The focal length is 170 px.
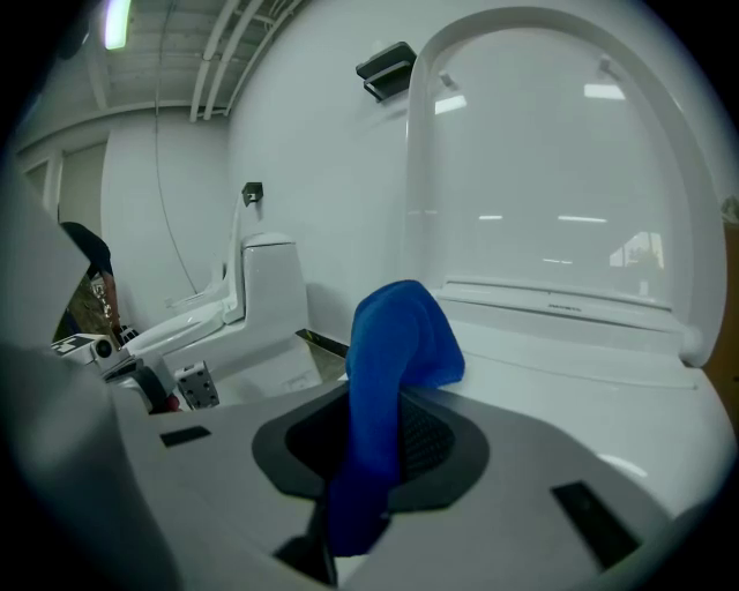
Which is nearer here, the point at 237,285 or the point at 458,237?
the point at 458,237

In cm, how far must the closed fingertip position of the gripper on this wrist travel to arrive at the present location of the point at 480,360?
10.2

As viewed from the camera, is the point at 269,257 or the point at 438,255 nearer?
the point at 438,255

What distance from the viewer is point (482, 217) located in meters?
0.182

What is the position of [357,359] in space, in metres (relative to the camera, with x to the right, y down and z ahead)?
(-0.009, 0.036, 0.095)

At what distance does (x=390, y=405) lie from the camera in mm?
89

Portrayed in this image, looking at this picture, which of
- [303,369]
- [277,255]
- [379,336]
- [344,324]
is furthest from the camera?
[344,324]

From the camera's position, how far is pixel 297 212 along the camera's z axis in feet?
2.526

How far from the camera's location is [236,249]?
0.425 meters

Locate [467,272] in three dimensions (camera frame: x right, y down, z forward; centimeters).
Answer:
(12.0, -3.0, 20.5)

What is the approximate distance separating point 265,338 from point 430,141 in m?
0.655

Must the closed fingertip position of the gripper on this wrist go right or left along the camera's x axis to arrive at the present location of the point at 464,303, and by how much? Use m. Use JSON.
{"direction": "right", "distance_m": 0.106}

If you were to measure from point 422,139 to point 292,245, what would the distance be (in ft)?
1.587

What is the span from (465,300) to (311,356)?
0.693 metres

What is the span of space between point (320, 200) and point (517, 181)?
0.680 m

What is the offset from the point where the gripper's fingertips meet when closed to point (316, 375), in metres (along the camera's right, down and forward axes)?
(-0.242, 0.300, 0.610)

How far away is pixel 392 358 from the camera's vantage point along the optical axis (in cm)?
9.8

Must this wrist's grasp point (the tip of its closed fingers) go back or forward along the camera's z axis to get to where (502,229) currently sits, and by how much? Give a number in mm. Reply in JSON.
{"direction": "forward", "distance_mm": 63}

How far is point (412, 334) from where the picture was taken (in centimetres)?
10.8

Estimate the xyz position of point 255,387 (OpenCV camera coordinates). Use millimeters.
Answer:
(-428, 332, 524)

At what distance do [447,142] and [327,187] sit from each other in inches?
21.34

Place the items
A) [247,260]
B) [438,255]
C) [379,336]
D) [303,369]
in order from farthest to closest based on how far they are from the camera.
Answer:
[303,369]
[247,260]
[438,255]
[379,336]

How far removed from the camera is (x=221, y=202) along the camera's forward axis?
4.905 ft

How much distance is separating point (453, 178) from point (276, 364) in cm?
74.4

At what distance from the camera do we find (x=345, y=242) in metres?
0.624

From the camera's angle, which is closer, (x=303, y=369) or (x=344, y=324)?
(x=303, y=369)

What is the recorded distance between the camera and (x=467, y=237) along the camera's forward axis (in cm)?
19.9
